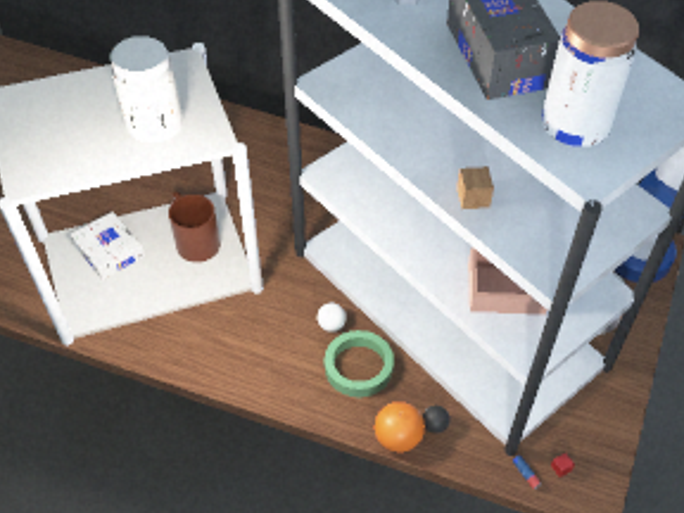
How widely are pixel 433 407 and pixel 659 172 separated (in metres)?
0.472

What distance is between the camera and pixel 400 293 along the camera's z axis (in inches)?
56.29

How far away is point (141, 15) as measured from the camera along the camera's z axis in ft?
6.031

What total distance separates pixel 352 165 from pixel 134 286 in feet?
1.269

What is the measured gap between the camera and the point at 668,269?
1454mm

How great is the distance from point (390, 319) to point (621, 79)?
0.626 metres

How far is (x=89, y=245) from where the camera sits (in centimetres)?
146.2

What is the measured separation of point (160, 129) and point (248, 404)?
40.2 centimetres

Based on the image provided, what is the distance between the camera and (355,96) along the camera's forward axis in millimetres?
1211

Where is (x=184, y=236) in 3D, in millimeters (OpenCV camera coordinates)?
(-236, -29, 1430)

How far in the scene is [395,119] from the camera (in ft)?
3.887

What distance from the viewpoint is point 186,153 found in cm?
121.3

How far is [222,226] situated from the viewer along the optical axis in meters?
1.523

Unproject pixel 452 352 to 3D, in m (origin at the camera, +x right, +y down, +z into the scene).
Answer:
(0.164, 0.142, 1.362)
